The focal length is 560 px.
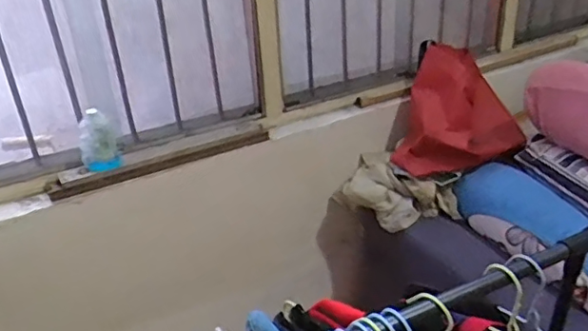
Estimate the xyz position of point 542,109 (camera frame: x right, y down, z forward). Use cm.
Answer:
(62.4, -13.9, 141.3)

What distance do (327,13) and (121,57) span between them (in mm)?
579

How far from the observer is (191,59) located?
1.406 m

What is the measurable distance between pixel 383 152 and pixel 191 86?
2.011 feet

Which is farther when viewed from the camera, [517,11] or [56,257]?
[517,11]

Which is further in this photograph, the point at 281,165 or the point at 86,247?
the point at 281,165

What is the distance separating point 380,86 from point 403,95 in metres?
0.077

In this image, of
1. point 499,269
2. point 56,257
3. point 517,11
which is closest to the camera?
point 499,269

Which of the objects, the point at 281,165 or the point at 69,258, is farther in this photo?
the point at 281,165

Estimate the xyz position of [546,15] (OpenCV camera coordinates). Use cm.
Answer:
(89.8, -53.3, 200.5)

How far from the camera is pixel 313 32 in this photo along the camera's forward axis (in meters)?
1.566

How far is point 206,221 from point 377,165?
0.503 m

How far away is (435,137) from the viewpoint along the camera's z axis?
4.725ft

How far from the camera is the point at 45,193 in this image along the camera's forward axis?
1305 millimetres

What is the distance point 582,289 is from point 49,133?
1.294 metres

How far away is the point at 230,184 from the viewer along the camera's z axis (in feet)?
5.109

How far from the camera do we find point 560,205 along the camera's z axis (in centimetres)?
136.8

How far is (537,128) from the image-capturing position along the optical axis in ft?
4.749

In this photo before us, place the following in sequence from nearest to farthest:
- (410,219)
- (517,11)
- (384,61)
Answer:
(410,219) < (384,61) < (517,11)

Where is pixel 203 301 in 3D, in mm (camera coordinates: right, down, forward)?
(-263, 394, 1629)

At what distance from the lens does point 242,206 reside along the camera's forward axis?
5.241 feet

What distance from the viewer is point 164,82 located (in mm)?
1404

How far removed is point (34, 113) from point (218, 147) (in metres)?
0.453
